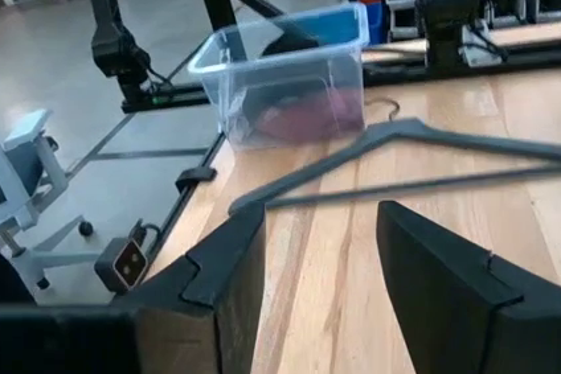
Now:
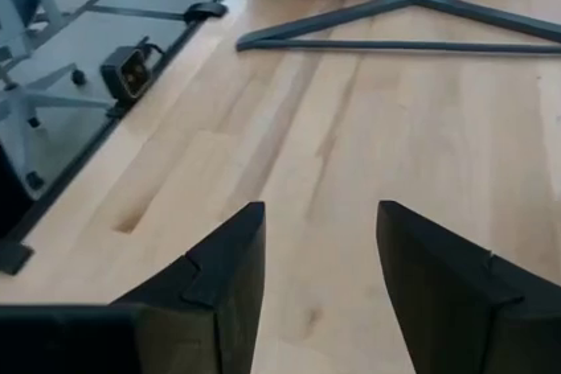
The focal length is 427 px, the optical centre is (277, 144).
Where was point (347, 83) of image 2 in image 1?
[344, 238]
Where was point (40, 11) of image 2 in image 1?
[44, 175]
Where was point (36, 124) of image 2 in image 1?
[45, 285]
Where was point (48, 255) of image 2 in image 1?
out of view
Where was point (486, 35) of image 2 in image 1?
[471, 162]
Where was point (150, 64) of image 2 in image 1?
[145, 247]
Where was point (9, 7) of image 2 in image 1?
[14, 179]
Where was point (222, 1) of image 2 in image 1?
[211, 164]
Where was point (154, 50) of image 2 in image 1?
[149, 230]
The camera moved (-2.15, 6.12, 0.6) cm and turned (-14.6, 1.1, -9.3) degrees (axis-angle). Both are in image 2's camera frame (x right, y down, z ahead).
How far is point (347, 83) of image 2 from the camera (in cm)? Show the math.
Match in image 1: (344, 238)
Lens distortion: small
Without the rotation = (344, 238) rotated by (14.6, -1.1, 9.3) degrees = (327, 137)
Parallax in y = 137 - 83 = 54 px
Pixels from centre = 137 - 144 = -7 px
Depth = (focal length * move down - pixels from centre * move ahead) / parallax = (427 * 6.12 - (-7) * 0.6) / 54 = (2613.24 - (-4.2)) / 54 = 2617.44 / 54 = 48.5 cm
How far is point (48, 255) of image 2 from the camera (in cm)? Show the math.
Match in image 1: out of view, so can't triangulate
Estimated depth: about 35.7 cm
